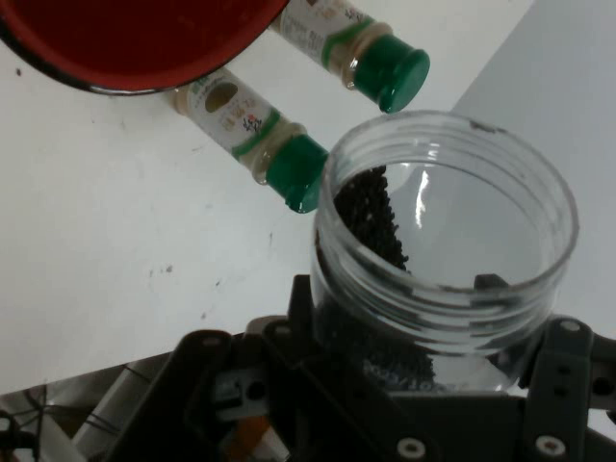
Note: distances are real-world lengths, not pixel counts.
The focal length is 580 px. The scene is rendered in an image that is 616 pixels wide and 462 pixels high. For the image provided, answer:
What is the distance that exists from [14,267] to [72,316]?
0.084 m

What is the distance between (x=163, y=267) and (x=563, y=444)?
0.385 metres

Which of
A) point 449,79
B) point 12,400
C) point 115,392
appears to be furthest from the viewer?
point 115,392

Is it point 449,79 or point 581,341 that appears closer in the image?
point 581,341

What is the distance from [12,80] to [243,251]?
321mm

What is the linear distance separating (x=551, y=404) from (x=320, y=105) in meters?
0.396

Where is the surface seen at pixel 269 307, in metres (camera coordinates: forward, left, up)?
(0.733, 0.049, -0.098)

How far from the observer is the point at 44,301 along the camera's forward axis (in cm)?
36.3

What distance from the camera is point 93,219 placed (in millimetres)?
347

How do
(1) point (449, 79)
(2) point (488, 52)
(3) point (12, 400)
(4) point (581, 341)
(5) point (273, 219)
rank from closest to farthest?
(4) point (581, 341) < (5) point (273, 219) < (1) point (449, 79) < (2) point (488, 52) < (3) point (12, 400)

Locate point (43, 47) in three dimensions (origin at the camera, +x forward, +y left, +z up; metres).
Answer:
(0.172, 0.077, 0.054)

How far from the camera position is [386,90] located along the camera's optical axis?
295 millimetres

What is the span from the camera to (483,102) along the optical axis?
0.909m

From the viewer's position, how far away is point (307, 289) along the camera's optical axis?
0.170 m

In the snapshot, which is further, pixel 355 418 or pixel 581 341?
pixel 581 341

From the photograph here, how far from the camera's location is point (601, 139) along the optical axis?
836 mm

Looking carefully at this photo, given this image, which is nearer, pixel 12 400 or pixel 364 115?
pixel 364 115

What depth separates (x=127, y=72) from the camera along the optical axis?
8.25 inches

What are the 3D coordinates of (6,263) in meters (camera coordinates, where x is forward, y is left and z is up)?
(0.315, 0.162, -0.018)

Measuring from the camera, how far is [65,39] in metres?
0.185

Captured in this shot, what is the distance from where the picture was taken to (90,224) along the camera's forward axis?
348mm

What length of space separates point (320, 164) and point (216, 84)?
0.074m

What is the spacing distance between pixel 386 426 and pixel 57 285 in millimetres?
314
